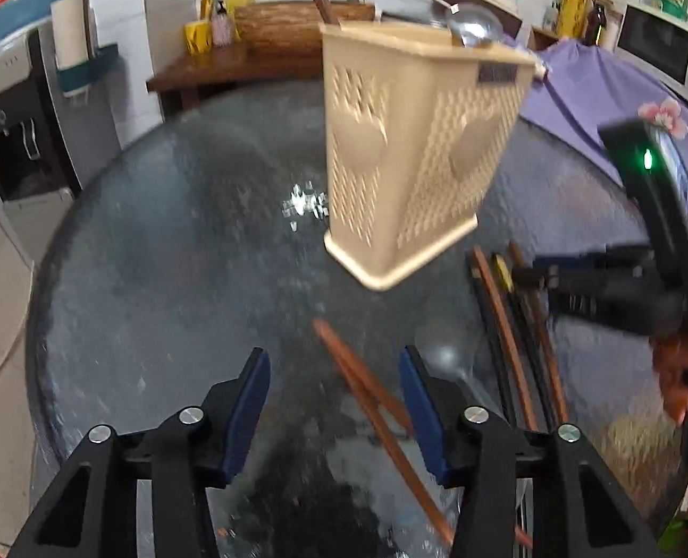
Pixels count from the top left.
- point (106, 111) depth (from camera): 25 in
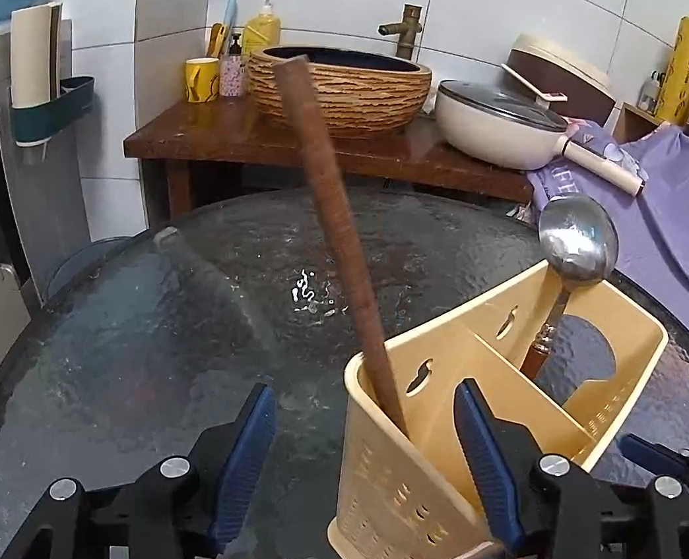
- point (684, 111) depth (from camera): 31 in
